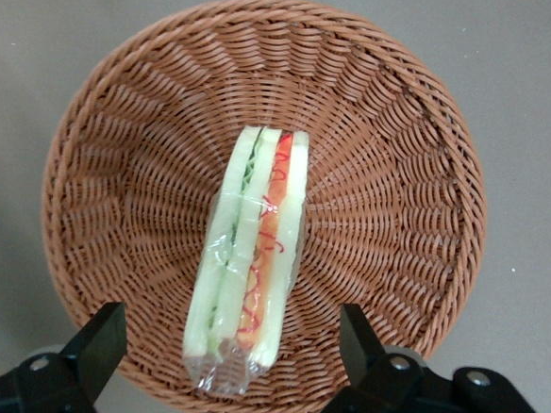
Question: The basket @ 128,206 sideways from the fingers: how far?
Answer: Left: 9.2 cm.

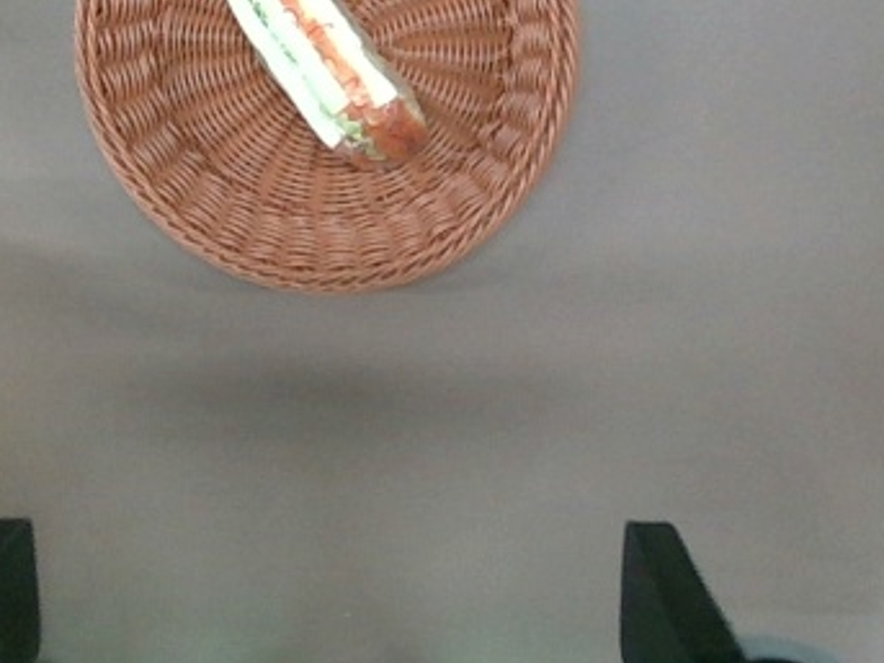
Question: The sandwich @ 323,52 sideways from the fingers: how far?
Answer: Left: 3.3 cm.

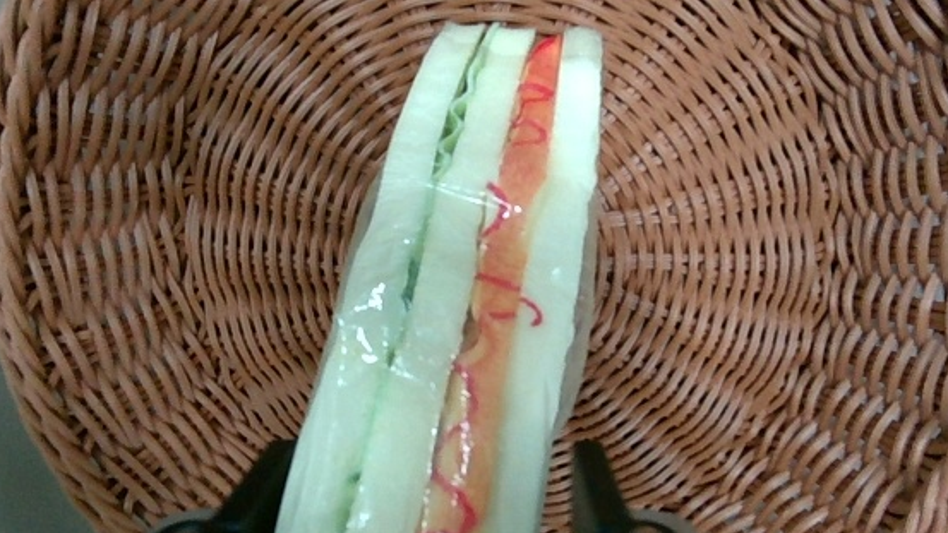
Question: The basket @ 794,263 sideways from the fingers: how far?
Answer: Right: 10.9 cm.

